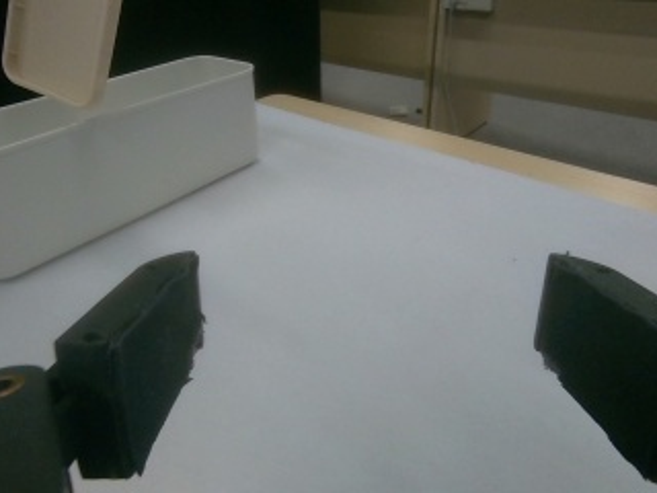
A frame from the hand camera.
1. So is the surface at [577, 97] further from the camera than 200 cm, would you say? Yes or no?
No.
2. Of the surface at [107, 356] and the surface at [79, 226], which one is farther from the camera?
The surface at [79, 226].
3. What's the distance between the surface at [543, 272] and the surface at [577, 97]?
139.4 cm.
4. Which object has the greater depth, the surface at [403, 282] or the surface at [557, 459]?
The surface at [403, 282].
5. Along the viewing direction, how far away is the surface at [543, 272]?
29.9 cm.
